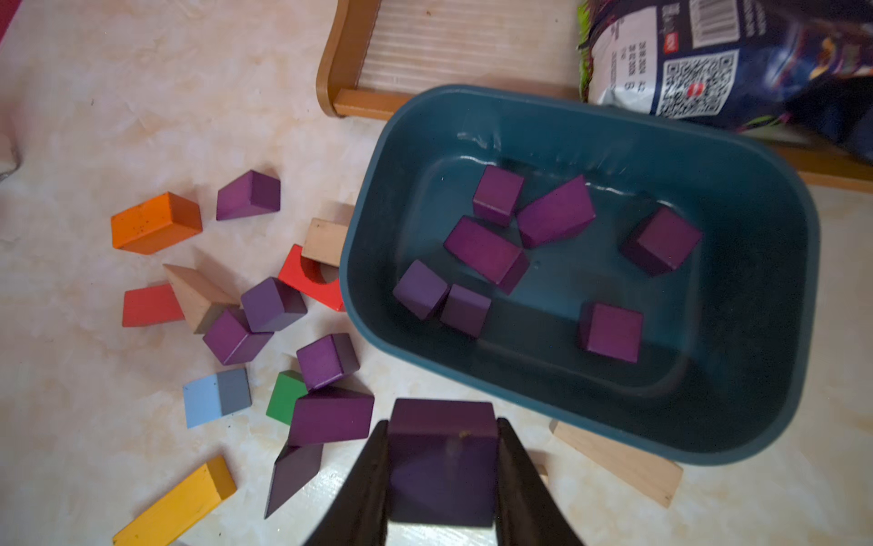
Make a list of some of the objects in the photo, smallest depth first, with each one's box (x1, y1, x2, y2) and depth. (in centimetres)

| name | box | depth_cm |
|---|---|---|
| teal plastic bin | [340, 86, 819, 465] | 18.4 |
| yellow block | [113, 455, 236, 546] | 22.8 |
| orange block | [278, 244, 345, 312] | 23.1 |
| green block | [266, 370, 307, 425] | 23.3 |
| natural wooden block | [302, 219, 348, 267] | 23.3 |
| natural wooden block | [164, 264, 240, 334] | 23.8 |
| orange block | [111, 192, 202, 254] | 25.6 |
| orange block | [122, 283, 185, 327] | 26.0 |

